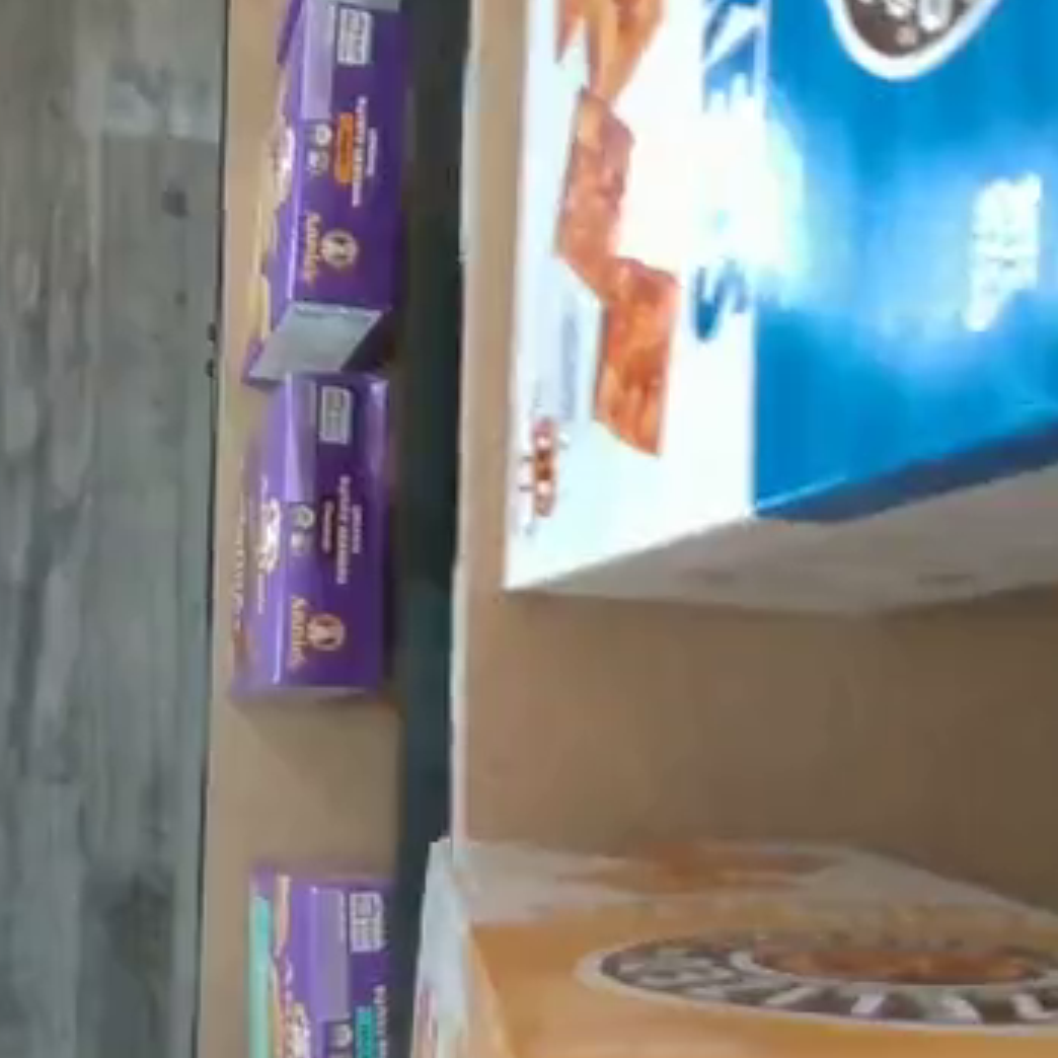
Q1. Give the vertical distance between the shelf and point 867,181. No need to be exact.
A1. 16 cm

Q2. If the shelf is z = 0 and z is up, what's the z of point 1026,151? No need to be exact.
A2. 20 cm

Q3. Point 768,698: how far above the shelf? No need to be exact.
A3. 0 cm

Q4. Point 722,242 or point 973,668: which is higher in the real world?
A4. point 722,242

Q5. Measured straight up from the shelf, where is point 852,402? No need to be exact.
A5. 16 cm

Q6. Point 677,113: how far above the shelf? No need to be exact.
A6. 10 cm

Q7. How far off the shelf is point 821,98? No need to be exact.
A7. 15 cm

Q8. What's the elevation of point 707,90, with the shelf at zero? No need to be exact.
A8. 11 cm

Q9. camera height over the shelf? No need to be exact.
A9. 34 cm

